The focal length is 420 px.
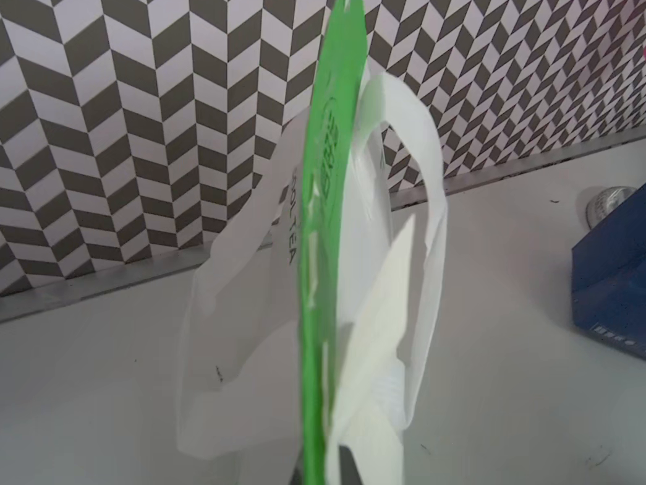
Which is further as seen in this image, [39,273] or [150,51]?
[39,273]

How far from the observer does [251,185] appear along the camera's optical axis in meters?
0.400

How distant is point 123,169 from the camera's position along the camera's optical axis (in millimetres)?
317

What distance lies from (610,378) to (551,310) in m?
0.074

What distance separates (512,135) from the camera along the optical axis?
0.561 meters

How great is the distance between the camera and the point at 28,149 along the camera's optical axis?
0.890ft

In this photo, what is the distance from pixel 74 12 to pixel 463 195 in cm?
45.1

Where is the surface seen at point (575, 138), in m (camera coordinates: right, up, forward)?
(0.392, 0.155, 0.654)

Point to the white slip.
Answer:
(372,337)

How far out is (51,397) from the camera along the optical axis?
0.310m

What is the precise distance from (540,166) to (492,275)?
24.8 centimetres

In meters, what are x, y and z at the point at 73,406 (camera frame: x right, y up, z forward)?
(-0.186, -0.114, 0.308)

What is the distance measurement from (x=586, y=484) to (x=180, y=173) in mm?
404

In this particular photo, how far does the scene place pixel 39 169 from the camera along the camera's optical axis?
0.935 feet

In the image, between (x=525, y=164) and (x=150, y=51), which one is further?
(x=525, y=164)

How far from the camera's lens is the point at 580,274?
1.514 ft

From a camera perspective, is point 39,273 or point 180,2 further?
point 39,273

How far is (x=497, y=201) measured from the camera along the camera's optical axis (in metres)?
0.539
